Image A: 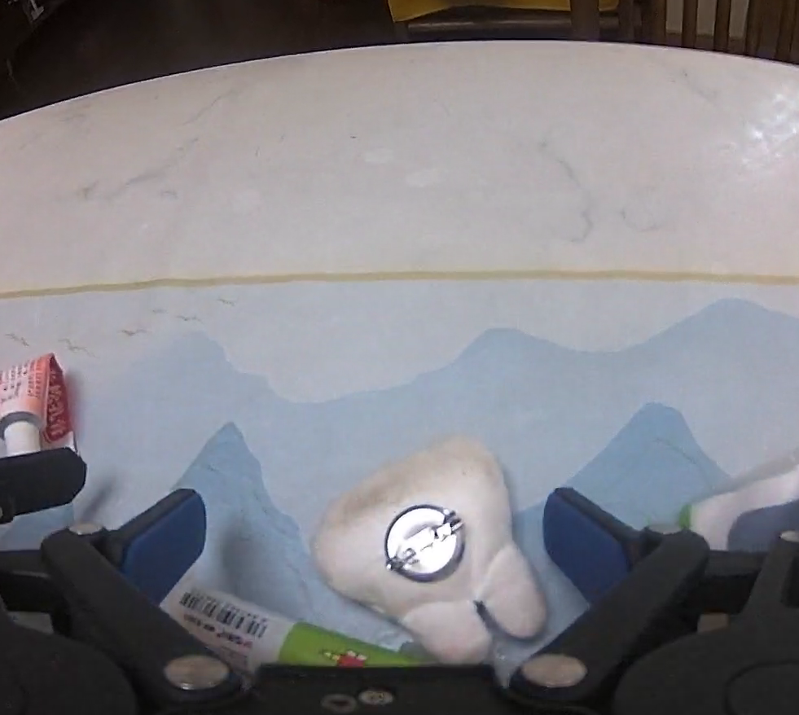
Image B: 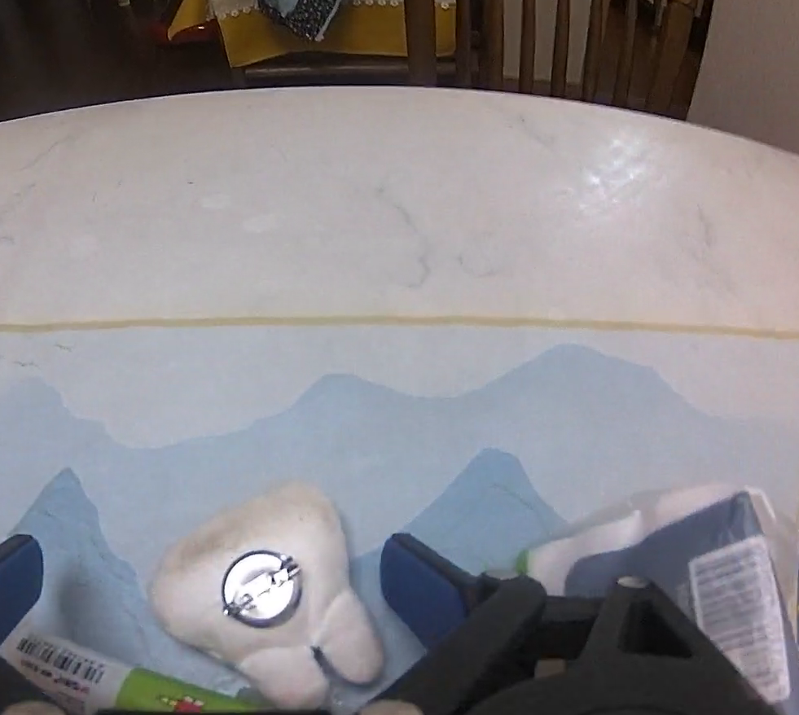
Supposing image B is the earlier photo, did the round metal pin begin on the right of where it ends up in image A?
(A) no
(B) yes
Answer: A
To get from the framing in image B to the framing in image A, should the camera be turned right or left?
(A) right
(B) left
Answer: B
